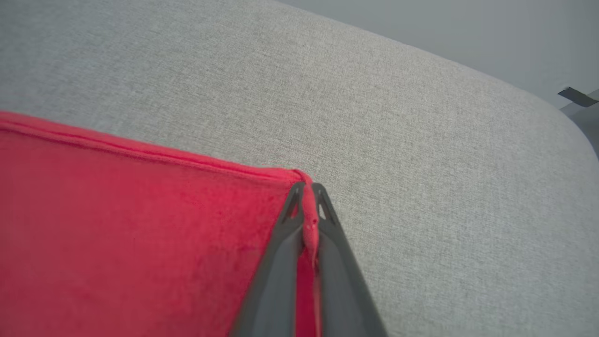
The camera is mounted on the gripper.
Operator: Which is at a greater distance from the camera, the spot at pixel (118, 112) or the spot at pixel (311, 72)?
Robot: the spot at pixel (311, 72)
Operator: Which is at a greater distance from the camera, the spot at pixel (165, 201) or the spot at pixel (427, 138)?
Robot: the spot at pixel (427, 138)
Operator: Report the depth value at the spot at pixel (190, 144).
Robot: 14.0 cm
